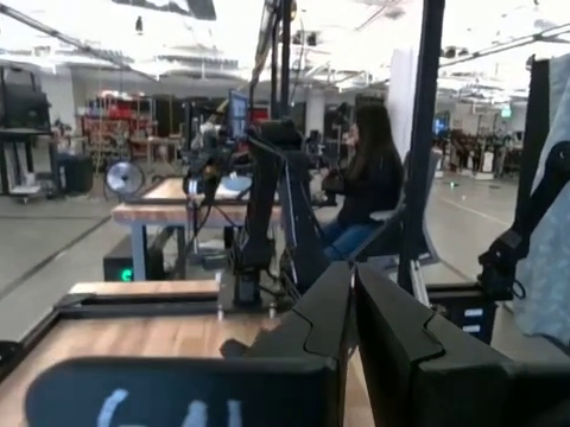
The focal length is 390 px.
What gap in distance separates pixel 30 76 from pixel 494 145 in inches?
247.16

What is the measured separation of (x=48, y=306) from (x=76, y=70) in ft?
12.689

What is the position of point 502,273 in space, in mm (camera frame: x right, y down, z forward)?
(538, 148, 895)

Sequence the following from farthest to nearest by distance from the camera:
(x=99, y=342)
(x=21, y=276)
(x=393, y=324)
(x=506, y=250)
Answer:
(x=21, y=276), (x=506, y=250), (x=99, y=342), (x=393, y=324)

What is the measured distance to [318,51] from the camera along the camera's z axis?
16.667ft

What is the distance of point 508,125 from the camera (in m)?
5.168

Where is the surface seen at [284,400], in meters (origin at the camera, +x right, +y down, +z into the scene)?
(0.000, 0.017, 0.035)

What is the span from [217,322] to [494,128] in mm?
5650

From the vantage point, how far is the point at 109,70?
540.3 cm

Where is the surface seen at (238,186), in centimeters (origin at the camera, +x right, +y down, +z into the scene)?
(-28.1, -16.4, 241.9)

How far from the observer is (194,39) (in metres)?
5.166

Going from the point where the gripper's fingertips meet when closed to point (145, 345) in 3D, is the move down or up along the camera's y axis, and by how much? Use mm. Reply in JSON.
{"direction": "down", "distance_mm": 223}

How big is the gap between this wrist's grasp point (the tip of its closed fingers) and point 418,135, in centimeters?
75.5

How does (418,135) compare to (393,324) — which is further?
(418,135)

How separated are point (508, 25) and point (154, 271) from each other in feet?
15.206

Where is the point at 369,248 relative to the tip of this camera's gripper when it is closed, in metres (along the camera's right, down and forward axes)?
(0.170, 0.058, 0.736)

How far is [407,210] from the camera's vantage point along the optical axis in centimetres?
82.3

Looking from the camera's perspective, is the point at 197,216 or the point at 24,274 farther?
the point at 24,274

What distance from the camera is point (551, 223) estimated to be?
2.385 m

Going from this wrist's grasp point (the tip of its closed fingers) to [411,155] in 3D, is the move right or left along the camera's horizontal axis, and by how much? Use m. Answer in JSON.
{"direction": "right", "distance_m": 0.253}

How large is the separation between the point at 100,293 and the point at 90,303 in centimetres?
4.2

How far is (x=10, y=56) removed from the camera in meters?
5.250

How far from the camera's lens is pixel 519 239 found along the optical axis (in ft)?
2.753

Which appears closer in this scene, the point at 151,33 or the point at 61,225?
the point at 61,225

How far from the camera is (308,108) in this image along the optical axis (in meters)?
5.154

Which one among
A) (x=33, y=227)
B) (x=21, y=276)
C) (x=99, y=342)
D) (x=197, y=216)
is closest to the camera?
(x=99, y=342)

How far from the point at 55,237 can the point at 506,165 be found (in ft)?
18.710
